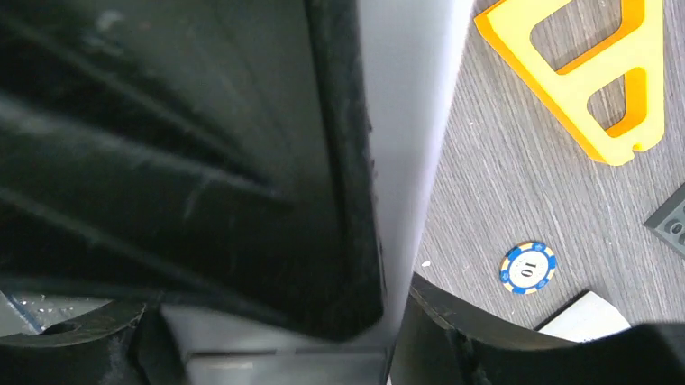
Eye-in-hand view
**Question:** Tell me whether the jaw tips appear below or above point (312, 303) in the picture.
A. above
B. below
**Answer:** A

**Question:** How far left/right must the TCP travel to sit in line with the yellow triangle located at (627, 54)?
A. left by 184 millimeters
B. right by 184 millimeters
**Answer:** B

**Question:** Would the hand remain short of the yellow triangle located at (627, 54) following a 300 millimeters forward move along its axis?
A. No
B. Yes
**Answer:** A

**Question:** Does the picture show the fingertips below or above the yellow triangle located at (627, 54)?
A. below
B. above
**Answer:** A

